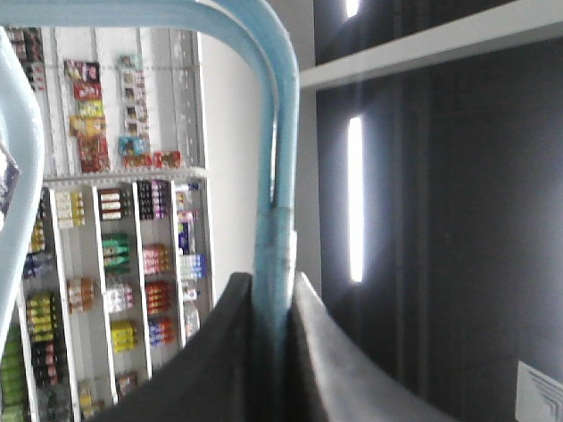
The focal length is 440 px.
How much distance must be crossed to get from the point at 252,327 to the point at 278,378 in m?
0.01

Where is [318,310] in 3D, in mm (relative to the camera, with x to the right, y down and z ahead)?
(8, 21, 96)

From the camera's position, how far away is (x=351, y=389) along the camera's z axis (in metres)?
0.07

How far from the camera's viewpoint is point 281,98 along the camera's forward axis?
114mm

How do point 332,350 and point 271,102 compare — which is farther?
point 271,102

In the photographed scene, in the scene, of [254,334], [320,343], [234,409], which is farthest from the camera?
[254,334]

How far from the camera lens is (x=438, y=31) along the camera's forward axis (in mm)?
2332

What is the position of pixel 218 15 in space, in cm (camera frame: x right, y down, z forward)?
(-1.7, -5.3, 11.8)

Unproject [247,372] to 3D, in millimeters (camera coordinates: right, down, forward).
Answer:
(-7, 32, 89)

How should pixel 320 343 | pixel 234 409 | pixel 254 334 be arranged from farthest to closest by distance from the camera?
1. pixel 254 334
2. pixel 320 343
3. pixel 234 409

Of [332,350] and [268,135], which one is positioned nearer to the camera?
[332,350]

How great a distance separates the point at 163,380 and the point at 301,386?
0.03m

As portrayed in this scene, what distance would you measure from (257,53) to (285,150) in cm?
2.9

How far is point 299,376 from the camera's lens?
0.277 ft

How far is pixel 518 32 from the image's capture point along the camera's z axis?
1903 mm

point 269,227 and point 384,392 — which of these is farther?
point 269,227

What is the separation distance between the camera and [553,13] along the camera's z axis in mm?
1735

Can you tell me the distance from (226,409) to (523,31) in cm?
224.0

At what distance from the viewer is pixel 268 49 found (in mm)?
112

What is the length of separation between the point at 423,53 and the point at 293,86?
103.51 inches

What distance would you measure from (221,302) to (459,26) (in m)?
2.46

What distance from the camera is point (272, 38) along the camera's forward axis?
0.358 ft

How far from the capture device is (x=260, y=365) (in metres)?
0.10
